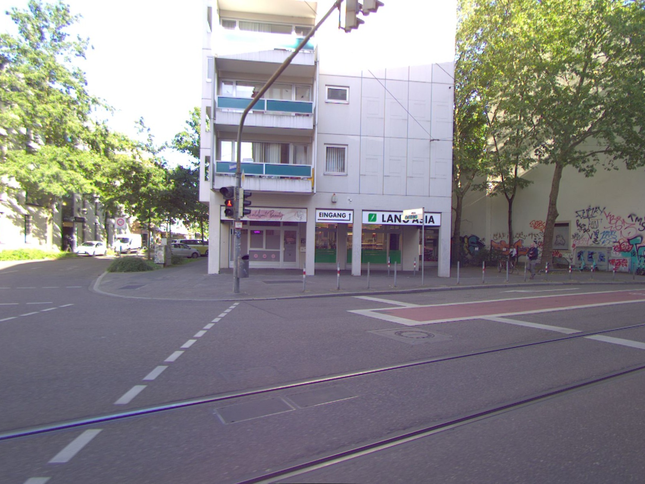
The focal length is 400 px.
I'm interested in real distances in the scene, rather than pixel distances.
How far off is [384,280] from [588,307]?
24.8 ft

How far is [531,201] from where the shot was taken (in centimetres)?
3191

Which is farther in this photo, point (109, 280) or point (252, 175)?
point (252, 175)

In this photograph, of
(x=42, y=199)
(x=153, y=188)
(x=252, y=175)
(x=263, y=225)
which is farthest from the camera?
(x=42, y=199)

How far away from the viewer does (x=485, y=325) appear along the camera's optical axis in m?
7.67

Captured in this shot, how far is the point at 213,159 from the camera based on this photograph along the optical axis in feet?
59.9

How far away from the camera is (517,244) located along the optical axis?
108ft

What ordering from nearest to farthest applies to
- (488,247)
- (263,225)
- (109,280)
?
(109,280) → (263,225) → (488,247)

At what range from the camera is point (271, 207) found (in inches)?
753

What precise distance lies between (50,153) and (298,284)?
28.3 meters

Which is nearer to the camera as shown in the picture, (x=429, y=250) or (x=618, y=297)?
(x=618, y=297)

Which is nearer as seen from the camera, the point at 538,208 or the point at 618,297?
the point at 618,297

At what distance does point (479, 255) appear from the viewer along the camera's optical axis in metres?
30.5

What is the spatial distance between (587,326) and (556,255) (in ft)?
82.0

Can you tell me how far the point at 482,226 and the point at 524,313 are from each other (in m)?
27.7

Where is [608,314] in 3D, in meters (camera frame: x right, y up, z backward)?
(6.50, -1.60, -9.12)

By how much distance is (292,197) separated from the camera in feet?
63.0

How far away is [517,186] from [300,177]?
74.8 ft

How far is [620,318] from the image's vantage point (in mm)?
8517

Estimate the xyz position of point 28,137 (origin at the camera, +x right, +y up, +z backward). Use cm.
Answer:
(-2440, 830, -3268)

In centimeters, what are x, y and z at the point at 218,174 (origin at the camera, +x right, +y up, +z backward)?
(-499, 311, -1896)

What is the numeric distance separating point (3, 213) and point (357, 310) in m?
37.8

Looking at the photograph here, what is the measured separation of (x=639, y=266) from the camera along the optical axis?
24777mm
